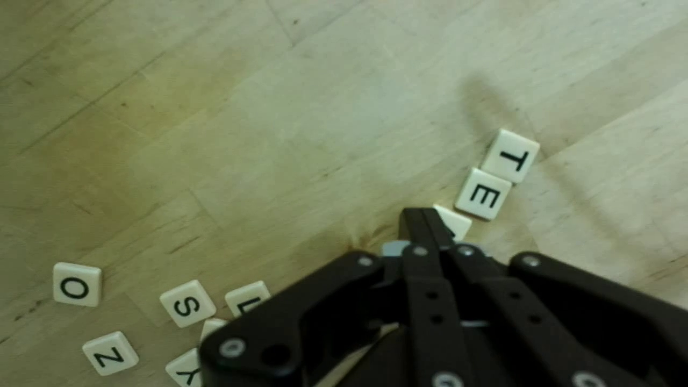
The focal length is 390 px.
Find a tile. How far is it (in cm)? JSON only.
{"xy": [77, 278], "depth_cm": 17.2}
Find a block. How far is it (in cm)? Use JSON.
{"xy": [110, 353], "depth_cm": 18.5}
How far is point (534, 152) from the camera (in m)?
0.17
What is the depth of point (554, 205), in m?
0.17
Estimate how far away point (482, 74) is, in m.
0.15
